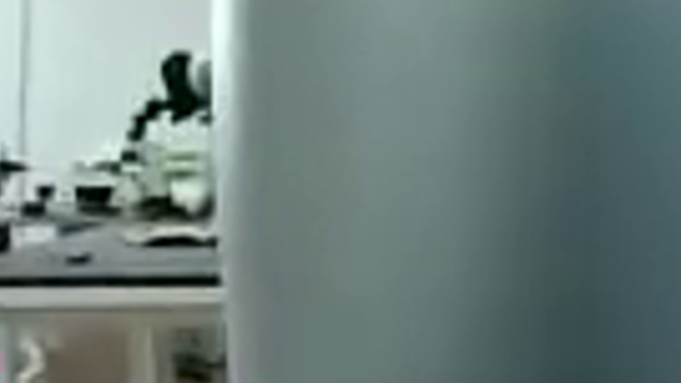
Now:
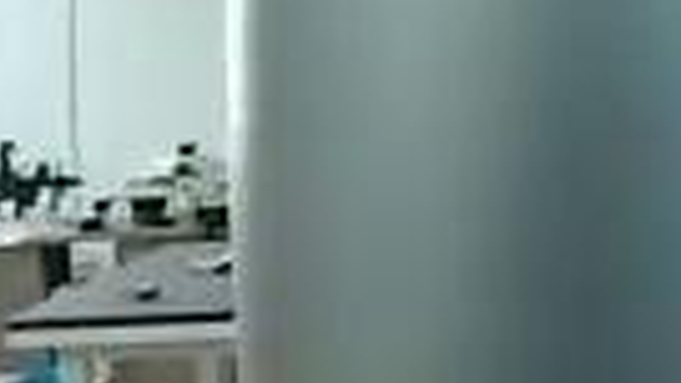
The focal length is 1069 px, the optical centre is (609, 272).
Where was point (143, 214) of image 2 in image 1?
[87, 202]
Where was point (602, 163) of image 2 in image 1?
moved
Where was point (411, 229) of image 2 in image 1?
moved
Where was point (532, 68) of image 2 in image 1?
moved
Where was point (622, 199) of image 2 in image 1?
moved
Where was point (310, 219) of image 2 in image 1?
moved
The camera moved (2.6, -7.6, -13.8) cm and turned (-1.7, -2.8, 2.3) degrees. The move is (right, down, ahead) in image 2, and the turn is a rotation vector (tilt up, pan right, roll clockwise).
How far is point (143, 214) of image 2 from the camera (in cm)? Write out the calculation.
Same point in image 1: (87, 202)
Lens distortion: too large to triangulate
Estimated depth ≈ 391.3 cm
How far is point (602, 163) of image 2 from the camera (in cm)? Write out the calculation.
Same point in image 1: it moved, so can't triangulate
Estimated depth ≈ 6.5 cm
